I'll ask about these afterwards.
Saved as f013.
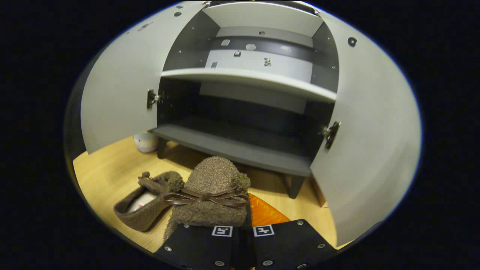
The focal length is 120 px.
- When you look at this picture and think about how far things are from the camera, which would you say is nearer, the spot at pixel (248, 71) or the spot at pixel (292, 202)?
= spot at pixel (248, 71)
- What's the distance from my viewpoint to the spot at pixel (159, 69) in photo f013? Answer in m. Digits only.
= 0.236
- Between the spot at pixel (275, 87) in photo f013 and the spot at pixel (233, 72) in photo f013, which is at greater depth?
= spot at pixel (275, 87) in photo f013
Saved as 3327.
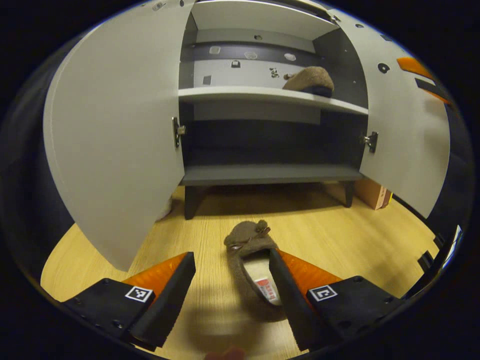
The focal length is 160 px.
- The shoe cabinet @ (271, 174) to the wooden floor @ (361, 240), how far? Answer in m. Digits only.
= 0.311
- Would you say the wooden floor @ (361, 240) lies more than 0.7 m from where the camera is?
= No.
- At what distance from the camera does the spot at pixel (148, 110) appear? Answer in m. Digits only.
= 0.169
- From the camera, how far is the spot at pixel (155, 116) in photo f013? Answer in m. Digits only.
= 0.298
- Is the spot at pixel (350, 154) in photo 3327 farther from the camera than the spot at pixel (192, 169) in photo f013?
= Yes.
